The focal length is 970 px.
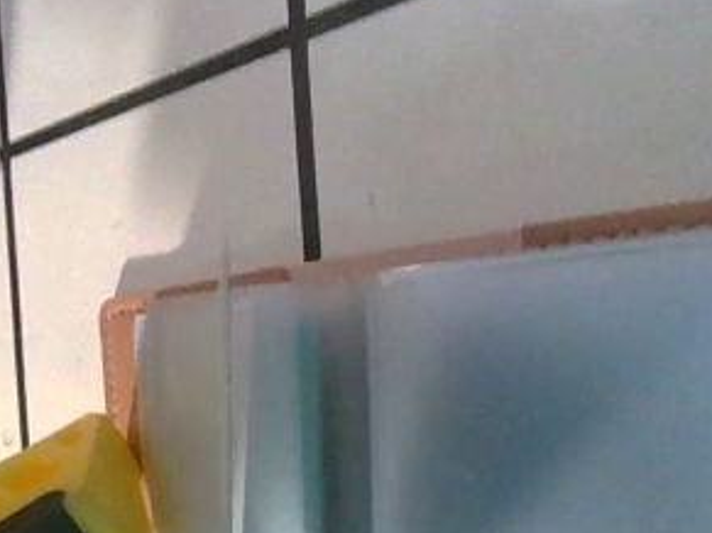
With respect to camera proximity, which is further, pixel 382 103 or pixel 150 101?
pixel 150 101

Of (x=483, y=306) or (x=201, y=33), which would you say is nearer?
(x=483, y=306)

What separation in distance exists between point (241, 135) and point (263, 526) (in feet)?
0.225

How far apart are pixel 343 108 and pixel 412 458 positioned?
5.7 centimetres

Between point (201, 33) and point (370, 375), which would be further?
point (201, 33)

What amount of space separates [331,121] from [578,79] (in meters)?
0.043

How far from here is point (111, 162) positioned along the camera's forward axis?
20.1 centimetres

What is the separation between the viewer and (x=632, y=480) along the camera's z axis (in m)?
0.117

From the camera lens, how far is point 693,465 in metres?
0.112

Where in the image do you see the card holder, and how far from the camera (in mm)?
(598, 512), 119 mm

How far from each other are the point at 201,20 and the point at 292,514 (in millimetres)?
92

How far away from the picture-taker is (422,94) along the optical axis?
0.148 m

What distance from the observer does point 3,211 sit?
23.1 centimetres

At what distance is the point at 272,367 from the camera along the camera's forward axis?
155 mm

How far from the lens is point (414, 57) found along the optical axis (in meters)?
0.149

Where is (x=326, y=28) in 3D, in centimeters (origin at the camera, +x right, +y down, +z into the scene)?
(-0.5, -3.8, 16.1)

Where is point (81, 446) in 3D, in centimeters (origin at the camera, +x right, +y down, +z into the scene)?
(-5.0, 3.3, 16.9)

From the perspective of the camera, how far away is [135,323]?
0.624 feet
